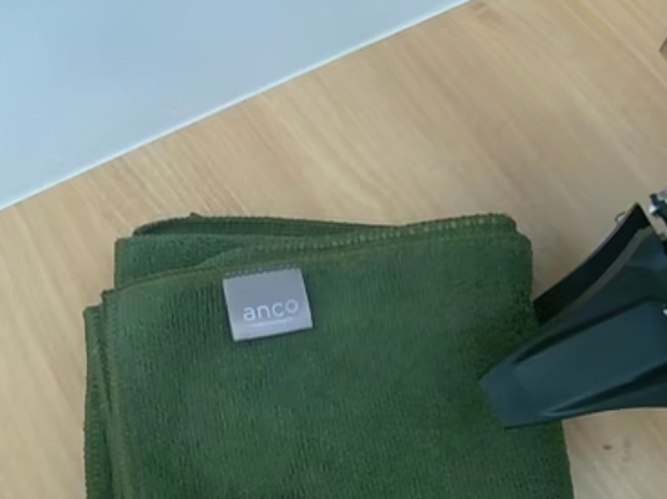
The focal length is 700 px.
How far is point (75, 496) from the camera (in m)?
0.283
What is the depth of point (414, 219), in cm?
32.9
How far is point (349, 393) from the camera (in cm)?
27.1
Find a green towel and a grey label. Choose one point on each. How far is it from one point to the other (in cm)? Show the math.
Green towel: pixel (356, 418), depth ≈ 26.9 cm
Grey label: pixel (268, 304), depth ≈ 27.8 cm
Offset across the image ≈ 5.6 cm
Depth offset = 27.8 − 26.9 = 0.9 cm
Straight-line distance = √(offset across the image² + depth offset²) = √(5.6² + 0.9²) = 5.7 cm
